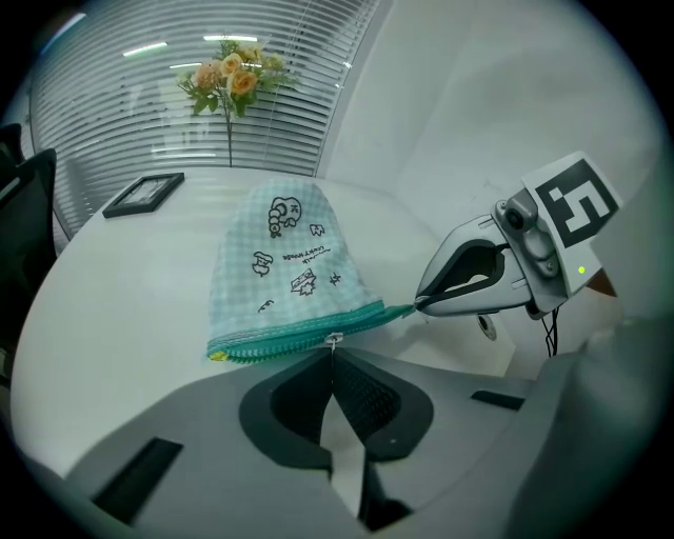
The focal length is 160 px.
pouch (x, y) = (283, 264)
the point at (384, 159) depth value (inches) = 19
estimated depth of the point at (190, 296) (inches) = 4
